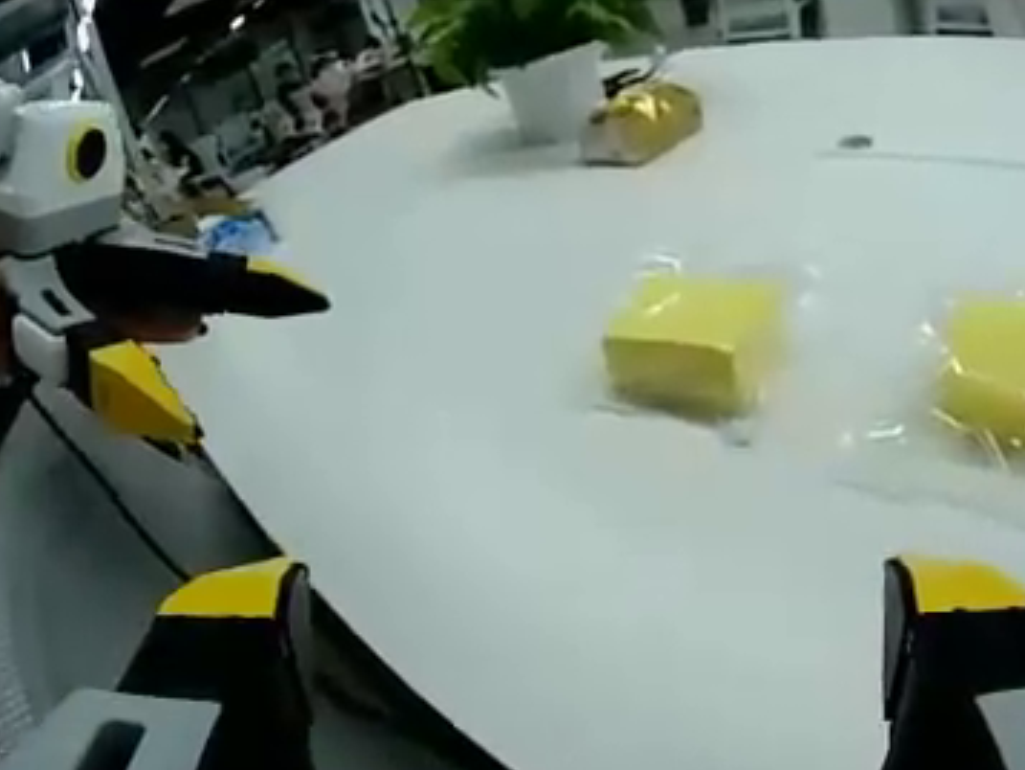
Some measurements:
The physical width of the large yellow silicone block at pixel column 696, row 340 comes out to 9.9 centimetres.
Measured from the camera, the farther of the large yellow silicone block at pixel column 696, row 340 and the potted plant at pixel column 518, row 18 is the potted plant.
